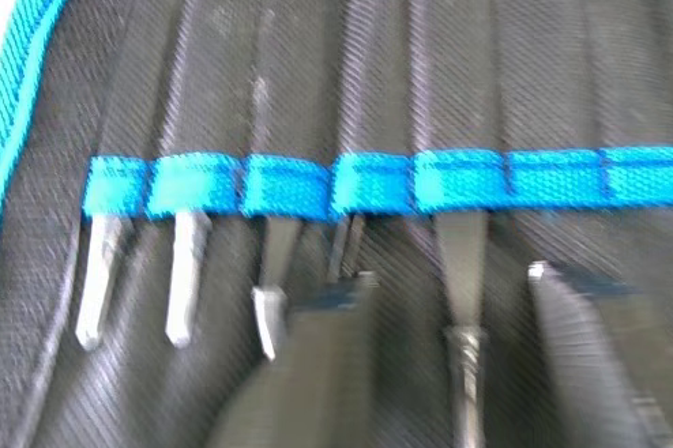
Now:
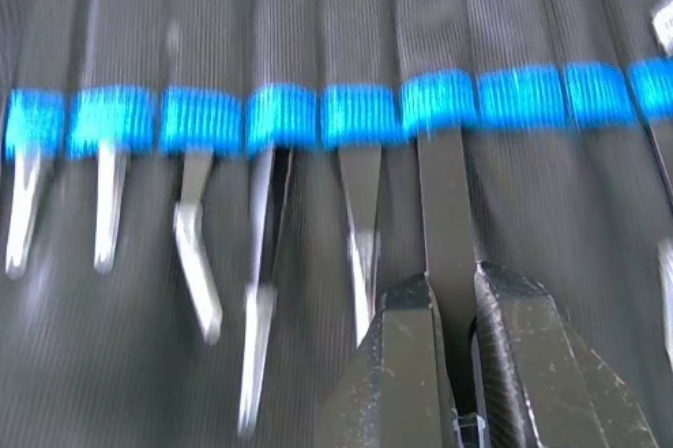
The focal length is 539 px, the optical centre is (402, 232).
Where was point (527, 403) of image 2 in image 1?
on the gripper
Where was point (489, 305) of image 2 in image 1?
on the gripper
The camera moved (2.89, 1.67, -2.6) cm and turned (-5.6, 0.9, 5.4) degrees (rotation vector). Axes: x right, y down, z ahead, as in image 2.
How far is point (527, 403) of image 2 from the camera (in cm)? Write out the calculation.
Match in image 1: it moves with the camera, so can't triangulate
Depth by eye ~ 6.1 cm
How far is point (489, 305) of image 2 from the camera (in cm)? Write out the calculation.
Match in image 1: it moves with the camera, so can't triangulate
Depth by eye ~ 7.8 cm
